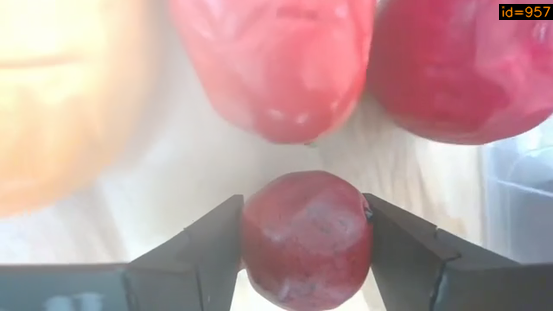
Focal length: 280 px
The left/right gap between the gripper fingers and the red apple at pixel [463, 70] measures 1.7 inches to the right.
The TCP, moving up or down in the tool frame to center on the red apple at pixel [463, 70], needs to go 2.0 inches up.
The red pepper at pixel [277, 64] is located 2.3 inches from the end effector's fingertips.
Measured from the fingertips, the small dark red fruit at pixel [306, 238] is 1.0 inches away.
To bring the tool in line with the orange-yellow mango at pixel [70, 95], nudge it left.
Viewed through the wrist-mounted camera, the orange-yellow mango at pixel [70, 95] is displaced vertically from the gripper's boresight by 1.8 inches up.
